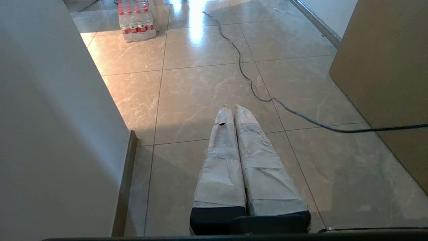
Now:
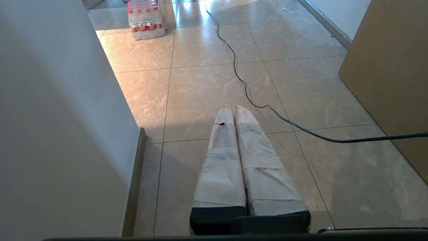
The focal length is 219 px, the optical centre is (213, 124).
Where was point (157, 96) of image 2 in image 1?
[148, 98]
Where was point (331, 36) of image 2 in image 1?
[322, 35]
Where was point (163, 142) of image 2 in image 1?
[154, 145]
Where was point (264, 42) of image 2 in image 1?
[255, 42]
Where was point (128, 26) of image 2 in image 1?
[119, 28]
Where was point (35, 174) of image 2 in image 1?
[13, 182]
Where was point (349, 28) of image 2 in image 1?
[338, 27]
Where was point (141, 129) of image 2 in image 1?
[132, 131]
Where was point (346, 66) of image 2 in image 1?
[336, 65]
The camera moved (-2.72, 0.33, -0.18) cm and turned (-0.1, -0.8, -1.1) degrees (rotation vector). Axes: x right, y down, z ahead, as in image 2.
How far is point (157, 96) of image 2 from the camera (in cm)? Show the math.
Match in image 1: (148, 98)
Lens distortion: small
Corrected for the turn = (148, 98) rotated by (0.1, 0.8, 1.1) degrees = (152, 97)
Parallax in x = 152 - 157 = -5 px, too small to triangulate
Depth ≈ 122.1 cm
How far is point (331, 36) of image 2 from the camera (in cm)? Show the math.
Match in image 1: (322, 35)
Lens distortion: small
Corrected for the turn = (322, 35) rotated by (0.1, 0.8, 1.1) degrees = (328, 36)
Parallax in x = 328 - 331 = -3 px, too small to triangulate
Depth ≈ 163.1 cm
